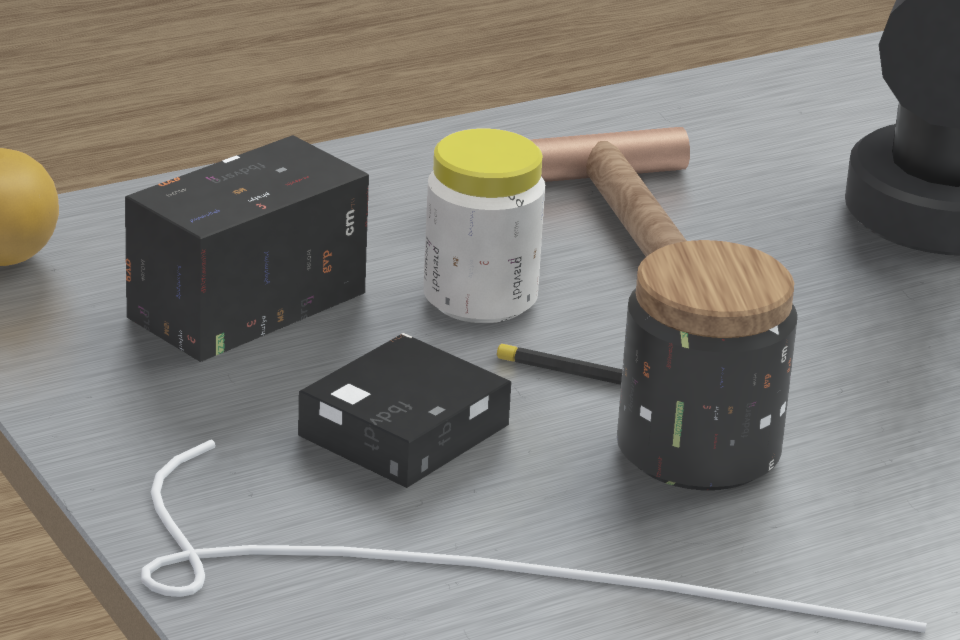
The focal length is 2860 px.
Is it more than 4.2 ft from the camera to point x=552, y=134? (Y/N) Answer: Y
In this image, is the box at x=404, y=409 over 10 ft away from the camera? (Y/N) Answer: N
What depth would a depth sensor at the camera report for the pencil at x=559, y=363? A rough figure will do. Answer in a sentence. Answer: Its depth is about 5 ft.
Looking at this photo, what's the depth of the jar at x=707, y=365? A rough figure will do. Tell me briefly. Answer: 5 ft or so.
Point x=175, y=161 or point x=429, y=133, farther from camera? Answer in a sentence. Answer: My answer is point x=175, y=161.
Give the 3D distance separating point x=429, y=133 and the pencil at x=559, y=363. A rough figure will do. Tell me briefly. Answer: Looks like 1 ft.
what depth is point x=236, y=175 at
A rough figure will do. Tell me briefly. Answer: Close to 5 ft.
